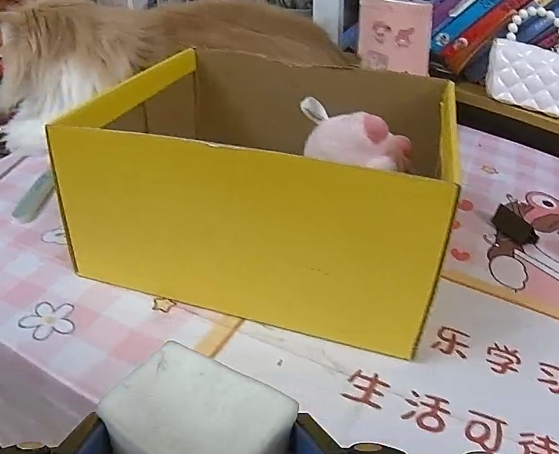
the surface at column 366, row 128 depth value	33.7 cm
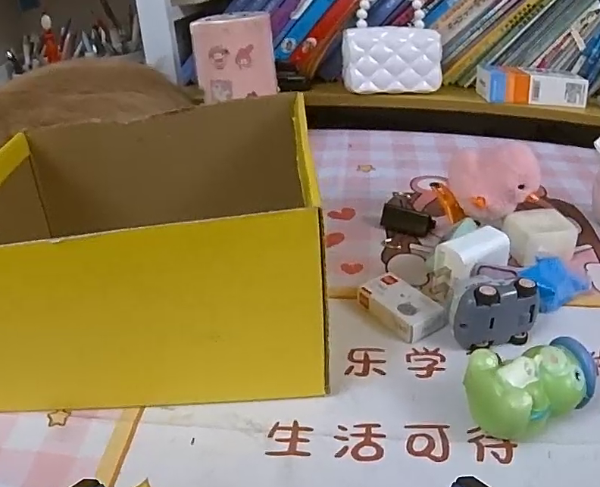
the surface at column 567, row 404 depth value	26.9 cm
